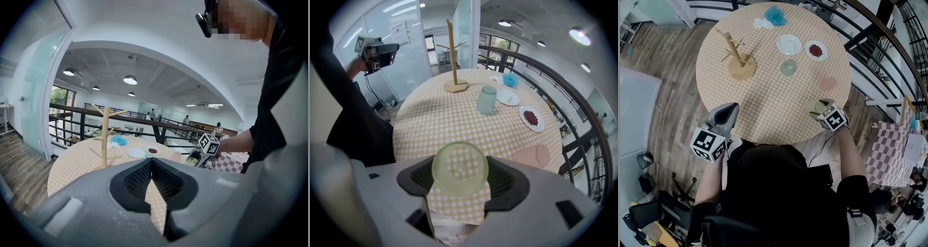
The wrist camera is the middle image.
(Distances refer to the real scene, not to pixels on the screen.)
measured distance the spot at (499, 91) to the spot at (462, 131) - 0.326 m
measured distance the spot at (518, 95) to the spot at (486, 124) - 0.335 m
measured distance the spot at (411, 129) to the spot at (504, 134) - 0.364 m
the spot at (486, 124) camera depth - 0.270 m
